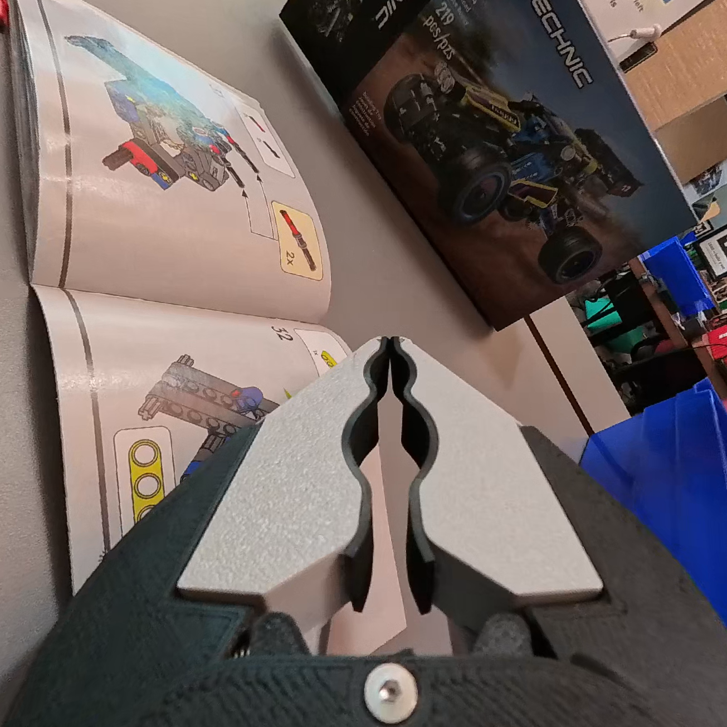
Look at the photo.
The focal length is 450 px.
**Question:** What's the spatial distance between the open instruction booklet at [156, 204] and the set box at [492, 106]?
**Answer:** Looks like 0.211 metres.

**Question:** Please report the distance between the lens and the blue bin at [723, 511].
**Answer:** The depth is 0.186 metres.

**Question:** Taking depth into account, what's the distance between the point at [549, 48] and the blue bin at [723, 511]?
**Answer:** The distance is about 0.250 metres.

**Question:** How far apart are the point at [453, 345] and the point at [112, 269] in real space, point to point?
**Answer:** approx 0.199 metres

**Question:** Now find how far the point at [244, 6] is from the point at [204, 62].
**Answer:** Straight line: 0.084 metres.

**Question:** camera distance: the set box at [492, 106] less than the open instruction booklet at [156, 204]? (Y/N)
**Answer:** N

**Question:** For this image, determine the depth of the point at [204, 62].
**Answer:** Roughly 0.232 metres.

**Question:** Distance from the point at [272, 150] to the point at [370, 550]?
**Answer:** Straight line: 0.198 metres.

